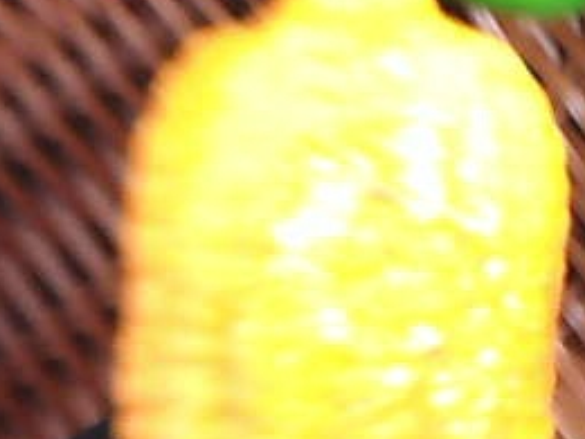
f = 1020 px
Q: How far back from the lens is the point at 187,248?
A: About 9.8 cm
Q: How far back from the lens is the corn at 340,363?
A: About 9.3 cm
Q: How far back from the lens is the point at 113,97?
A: About 15.2 cm
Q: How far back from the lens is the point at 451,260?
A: About 9.4 cm
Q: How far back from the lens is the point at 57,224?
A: About 15.3 cm
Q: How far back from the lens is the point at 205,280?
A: About 9.7 cm
